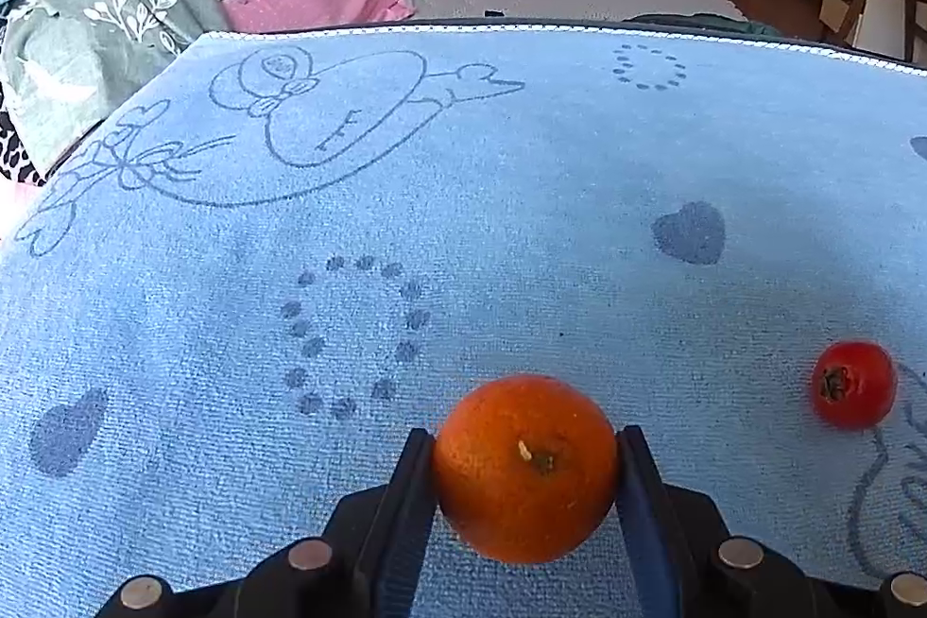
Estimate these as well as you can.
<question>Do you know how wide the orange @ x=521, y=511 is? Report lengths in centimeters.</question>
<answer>Probably around 3.6 centimeters.</answer>
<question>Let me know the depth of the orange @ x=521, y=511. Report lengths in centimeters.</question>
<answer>The depth is 10.1 centimeters.</answer>
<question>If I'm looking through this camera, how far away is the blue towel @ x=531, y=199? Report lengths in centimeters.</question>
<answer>That's 22.8 centimeters.</answer>
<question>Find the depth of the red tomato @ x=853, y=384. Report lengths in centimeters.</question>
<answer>It's 15.0 centimeters away.</answer>
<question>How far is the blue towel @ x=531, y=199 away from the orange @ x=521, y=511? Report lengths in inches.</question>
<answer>It's about 5.9 inches.</answer>
